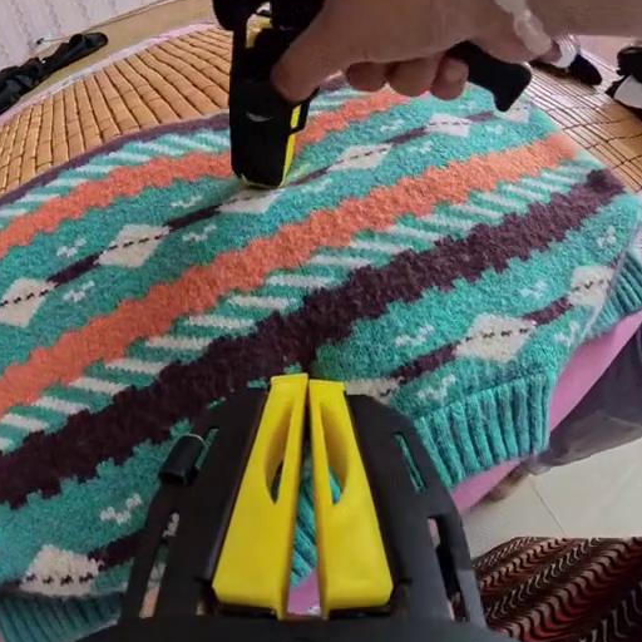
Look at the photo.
Estimate the camera's range to the surface at column 574, row 235. [cm]
19.5 centimetres
Which one is less deep in the scene, the surface at column 218, row 468 or the surface at column 327, row 189?
the surface at column 218, row 468
What's the depth to the patterned wool sweater at column 210, row 291, in cm?
16.5 centimetres
Locate a bamboo mat and estimate the distance from the camera (cm).
column 122, row 90, 43.8 centimetres
